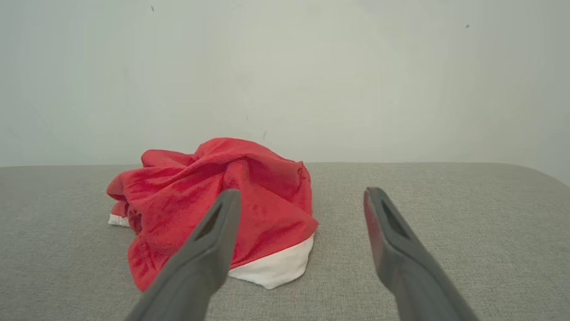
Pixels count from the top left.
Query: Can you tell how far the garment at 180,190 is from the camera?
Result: 10.0 inches.
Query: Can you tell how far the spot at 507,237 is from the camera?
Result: 11.4 inches.
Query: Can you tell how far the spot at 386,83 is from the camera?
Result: 24.4 inches.
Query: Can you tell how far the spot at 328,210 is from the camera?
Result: 13.8 inches.
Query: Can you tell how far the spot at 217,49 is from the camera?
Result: 25.3 inches.
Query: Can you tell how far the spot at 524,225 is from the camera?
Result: 12.2 inches.
